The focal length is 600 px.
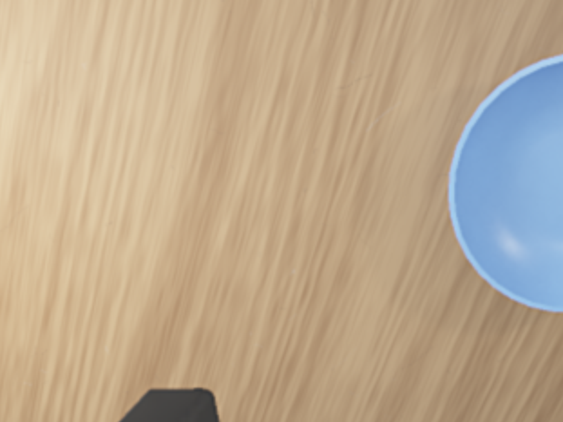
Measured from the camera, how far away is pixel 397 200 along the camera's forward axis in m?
0.373

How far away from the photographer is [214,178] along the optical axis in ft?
1.307

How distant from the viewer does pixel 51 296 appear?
1.466ft

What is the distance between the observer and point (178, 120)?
39.4cm
